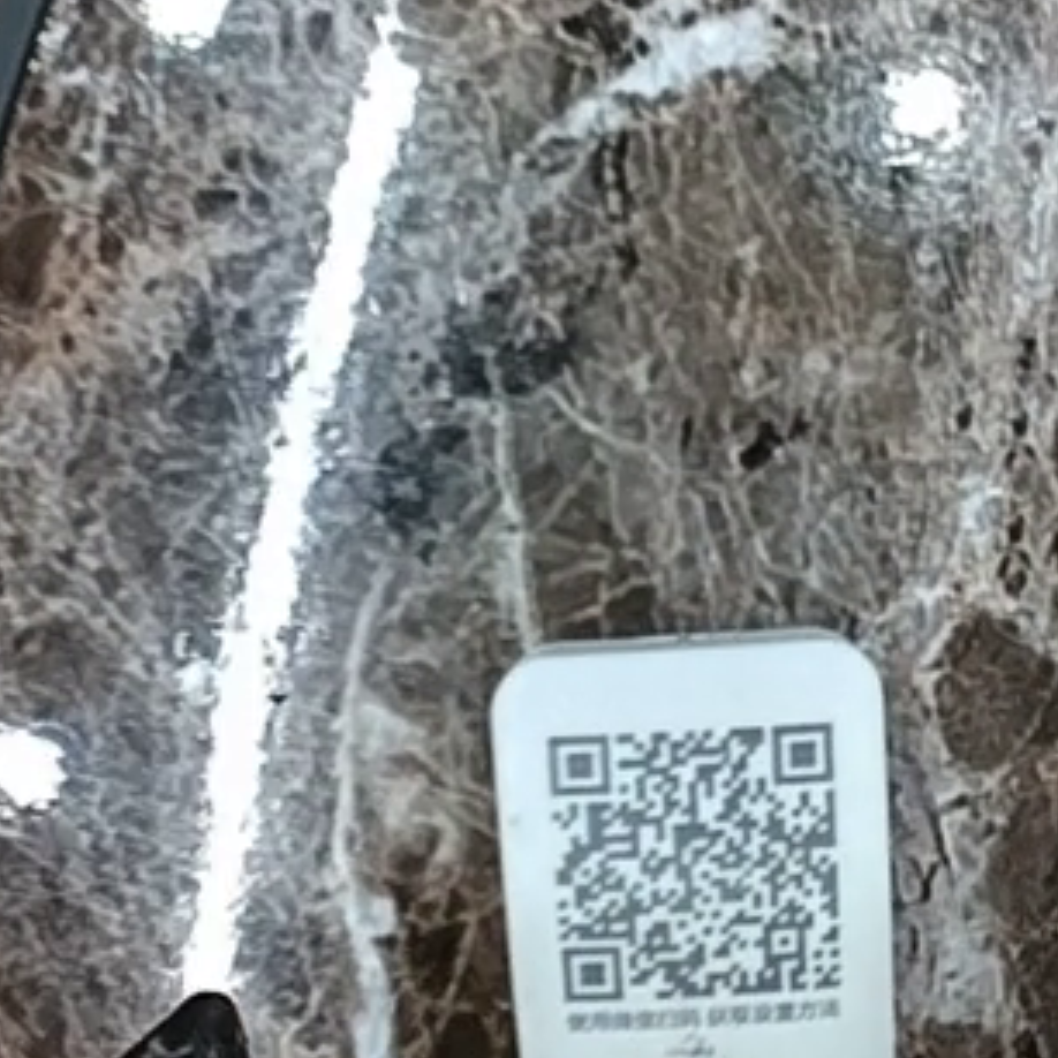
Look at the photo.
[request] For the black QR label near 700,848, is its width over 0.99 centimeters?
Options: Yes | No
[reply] Yes
